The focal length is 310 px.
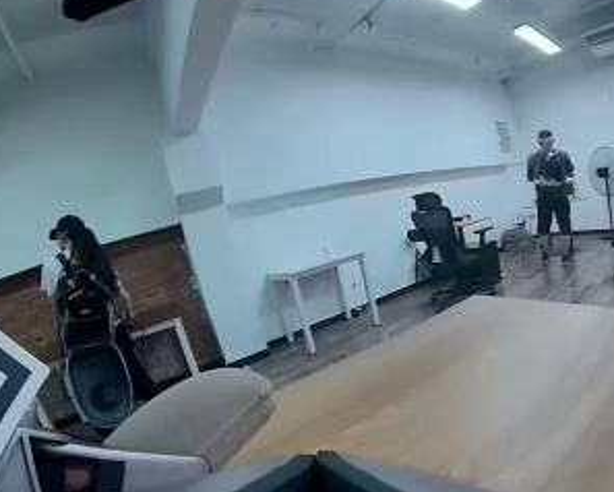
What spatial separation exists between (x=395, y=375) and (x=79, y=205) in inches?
109.09

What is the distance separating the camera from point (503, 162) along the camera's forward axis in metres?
4.81

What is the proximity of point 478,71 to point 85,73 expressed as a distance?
5411 millimetres

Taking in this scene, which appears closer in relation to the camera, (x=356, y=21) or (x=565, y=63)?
(x=356, y=21)

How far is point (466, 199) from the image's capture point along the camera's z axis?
4.33 metres

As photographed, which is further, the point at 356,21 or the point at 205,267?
the point at 356,21

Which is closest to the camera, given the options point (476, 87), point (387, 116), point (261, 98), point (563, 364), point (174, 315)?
point (563, 364)

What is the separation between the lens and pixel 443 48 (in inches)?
149.79

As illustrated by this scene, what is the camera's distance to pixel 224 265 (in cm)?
268.2

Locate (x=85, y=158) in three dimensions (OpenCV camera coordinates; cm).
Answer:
(-184.2, -78.7, 232.1)

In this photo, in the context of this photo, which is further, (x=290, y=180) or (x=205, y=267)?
(x=290, y=180)

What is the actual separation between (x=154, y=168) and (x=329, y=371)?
2.61 metres

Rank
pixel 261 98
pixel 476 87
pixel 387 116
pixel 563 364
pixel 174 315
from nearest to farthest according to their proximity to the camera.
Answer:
pixel 563 364 < pixel 174 315 < pixel 261 98 < pixel 387 116 < pixel 476 87

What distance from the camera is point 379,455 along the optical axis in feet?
0.95

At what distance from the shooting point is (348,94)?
349.0cm

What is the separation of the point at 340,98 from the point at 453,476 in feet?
12.27

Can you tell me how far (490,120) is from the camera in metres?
4.73

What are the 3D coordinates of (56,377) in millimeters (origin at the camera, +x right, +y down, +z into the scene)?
(-2156, 1036, 2094)

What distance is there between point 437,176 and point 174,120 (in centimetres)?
334.7

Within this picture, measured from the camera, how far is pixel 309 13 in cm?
286.3

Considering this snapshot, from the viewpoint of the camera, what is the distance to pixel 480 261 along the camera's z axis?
2783 millimetres

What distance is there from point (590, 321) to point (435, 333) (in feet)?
0.97

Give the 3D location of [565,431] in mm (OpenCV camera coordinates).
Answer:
(272, 183, 228)
